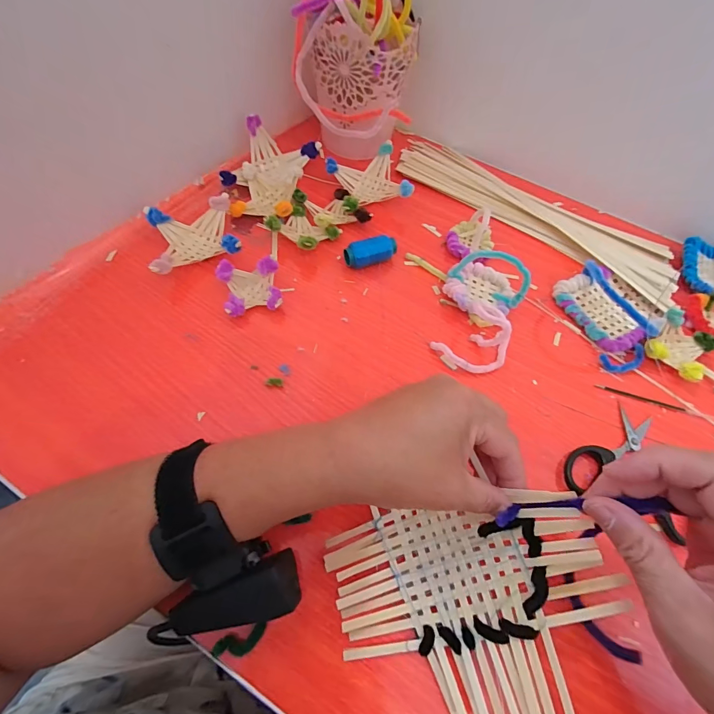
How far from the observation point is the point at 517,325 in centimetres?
36.9

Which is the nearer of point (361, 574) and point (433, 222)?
point (361, 574)

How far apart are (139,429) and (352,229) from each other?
0.951 ft

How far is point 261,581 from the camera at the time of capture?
8.23 inches

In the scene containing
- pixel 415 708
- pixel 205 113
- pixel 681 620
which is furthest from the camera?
pixel 205 113

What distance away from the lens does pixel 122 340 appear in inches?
13.04

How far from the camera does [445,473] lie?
196mm

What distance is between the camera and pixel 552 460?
301 millimetres

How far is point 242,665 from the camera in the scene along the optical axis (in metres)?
0.227

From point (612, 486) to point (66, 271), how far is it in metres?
0.472

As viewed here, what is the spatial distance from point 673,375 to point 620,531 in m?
0.254

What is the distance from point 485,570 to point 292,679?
138 mm

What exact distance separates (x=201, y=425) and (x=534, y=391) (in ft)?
0.955

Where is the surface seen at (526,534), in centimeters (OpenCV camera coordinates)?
(10.3, 10.9, 22.4)

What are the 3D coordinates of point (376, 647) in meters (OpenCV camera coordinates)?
(0.012, 0.185, 0.233)

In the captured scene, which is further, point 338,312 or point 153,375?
point 338,312

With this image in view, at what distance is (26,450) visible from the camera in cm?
28.2

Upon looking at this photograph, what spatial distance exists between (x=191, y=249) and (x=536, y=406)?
0.374 metres

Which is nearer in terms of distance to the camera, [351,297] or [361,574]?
[361,574]

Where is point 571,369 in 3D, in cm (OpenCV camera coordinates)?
(20.4, 1.2, 35.0)

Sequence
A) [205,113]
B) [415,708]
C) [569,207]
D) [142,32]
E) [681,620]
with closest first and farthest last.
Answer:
[681,620] < [415,708] < [142,32] < [205,113] < [569,207]

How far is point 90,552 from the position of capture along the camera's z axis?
0.585 feet

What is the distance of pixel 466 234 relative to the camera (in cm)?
42.1
